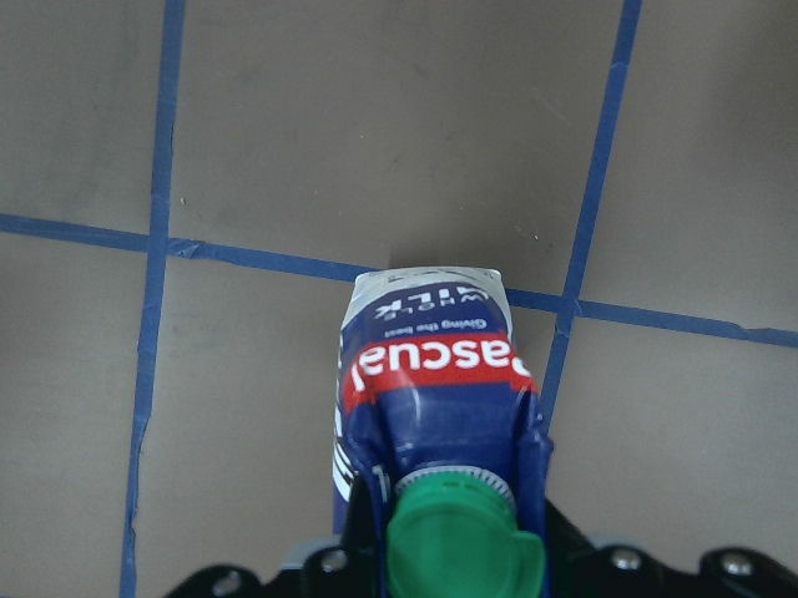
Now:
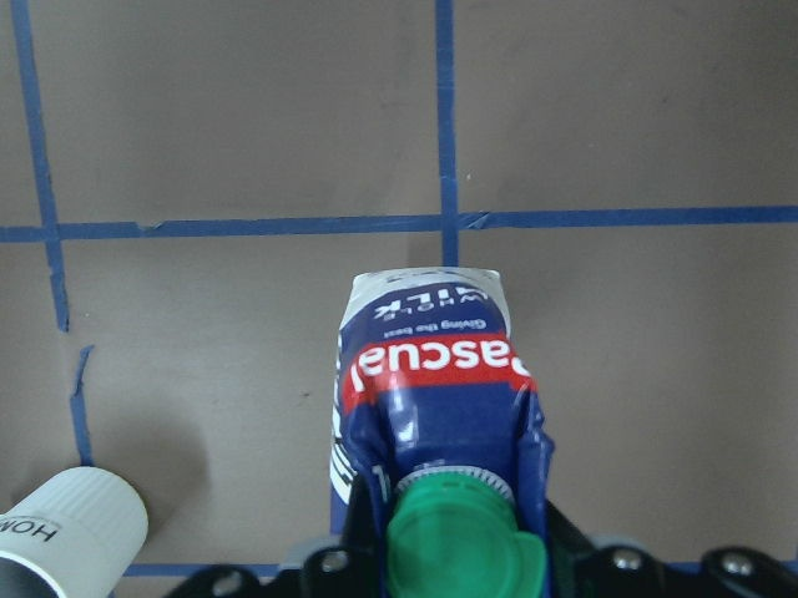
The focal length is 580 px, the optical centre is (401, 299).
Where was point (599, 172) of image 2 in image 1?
[322, 220]
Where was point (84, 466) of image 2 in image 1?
out of view
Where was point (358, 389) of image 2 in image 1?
moved
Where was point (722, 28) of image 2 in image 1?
[461, 97]
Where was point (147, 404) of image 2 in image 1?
out of view
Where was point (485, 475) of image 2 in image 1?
moved
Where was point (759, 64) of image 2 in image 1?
[495, 141]
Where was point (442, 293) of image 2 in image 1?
moved
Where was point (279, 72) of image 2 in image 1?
out of view
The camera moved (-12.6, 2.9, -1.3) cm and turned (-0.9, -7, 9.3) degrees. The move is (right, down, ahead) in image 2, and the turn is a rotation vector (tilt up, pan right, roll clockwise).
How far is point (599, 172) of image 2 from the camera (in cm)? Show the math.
Same point in image 1: (322, 220)
Lens distortion: small
With the camera's turn undone = (322, 220) rotated by (0.9, 7, -9.3) degrees = (381, 220)
Parallax in x = 381 - 599 = -218 px
Pixels from centre = 381 - 401 = -20 px
Depth = (focal length × move right - pixels from centre × move ahead) / parallax = (580 × (-12.6) - (-20) × (-1.3)) / (-218) = (-7308 - 26) / (-218) = -7334 / (-218) = 33.6 cm
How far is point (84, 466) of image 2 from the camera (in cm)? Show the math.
Same point in image 1: out of view, so can't triangulate
Depth ≈ 39.1 cm
